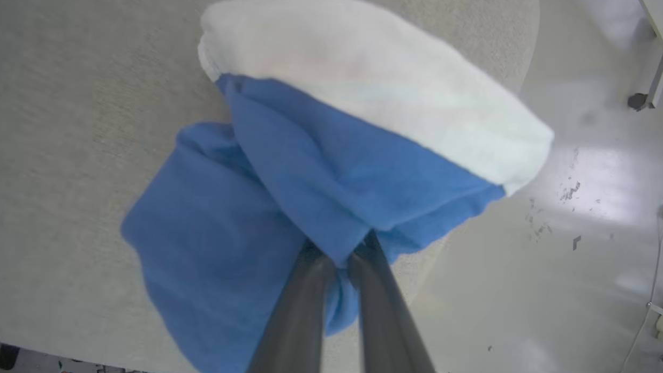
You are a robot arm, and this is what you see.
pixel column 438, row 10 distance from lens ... 19.4 cm.
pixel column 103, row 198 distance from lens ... 14.7 cm.
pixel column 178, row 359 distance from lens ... 18.8 cm.
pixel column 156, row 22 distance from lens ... 13.6 cm.
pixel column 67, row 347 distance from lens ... 16.2 cm.
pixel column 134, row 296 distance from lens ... 16.6 cm.
